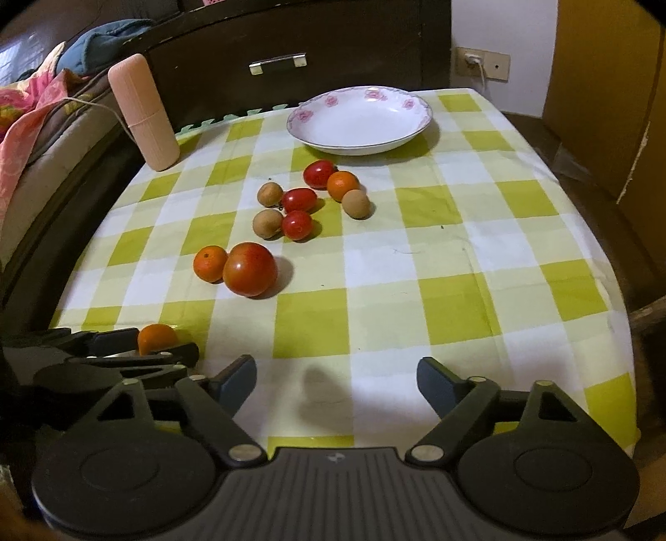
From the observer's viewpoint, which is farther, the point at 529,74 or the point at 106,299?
the point at 529,74

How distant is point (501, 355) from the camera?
0.194 meters

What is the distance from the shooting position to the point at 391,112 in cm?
38.0

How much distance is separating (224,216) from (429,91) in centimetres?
38.3

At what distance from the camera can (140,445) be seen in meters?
0.051

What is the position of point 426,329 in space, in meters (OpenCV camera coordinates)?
(0.065, 0.029, 0.216)

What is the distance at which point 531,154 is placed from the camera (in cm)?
31.1

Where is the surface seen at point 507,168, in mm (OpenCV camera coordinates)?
(200, -140, 302)

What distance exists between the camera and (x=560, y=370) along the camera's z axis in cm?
17.7

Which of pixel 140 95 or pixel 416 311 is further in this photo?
pixel 140 95

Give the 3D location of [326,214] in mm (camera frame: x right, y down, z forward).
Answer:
(-8, -73, 297)

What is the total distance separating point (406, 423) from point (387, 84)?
19.29 inches

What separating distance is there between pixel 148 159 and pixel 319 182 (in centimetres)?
28.7

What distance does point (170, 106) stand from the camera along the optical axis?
44.6 centimetres

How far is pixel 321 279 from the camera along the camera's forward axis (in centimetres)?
25.4

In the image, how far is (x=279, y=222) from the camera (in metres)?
0.277

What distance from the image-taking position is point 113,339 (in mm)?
189

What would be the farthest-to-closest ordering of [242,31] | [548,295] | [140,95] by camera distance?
1. [242,31]
2. [140,95]
3. [548,295]

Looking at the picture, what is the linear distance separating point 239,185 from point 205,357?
0.705 ft

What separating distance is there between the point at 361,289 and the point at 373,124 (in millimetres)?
259

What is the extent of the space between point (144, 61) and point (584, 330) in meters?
0.572

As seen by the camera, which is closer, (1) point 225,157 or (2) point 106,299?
(2) point 106,299

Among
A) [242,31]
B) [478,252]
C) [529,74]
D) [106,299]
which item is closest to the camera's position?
[478,252]
